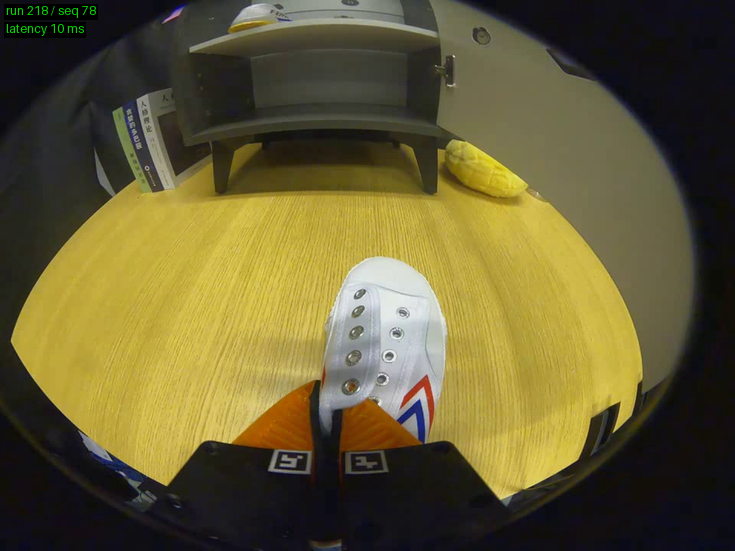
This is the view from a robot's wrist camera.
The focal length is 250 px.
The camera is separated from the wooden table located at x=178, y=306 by 17.7 centimetres.
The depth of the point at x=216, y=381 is 14.0 centimetres.
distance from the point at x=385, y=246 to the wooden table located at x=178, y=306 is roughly 20.7 centimetres
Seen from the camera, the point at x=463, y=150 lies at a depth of 31.0 centimetres.
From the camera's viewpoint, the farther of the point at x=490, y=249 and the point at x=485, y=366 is the point at x=490, y=249.
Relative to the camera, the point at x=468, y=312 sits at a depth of 19.9 centimetres.
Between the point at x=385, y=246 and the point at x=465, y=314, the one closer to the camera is the point at x=465, y=314.
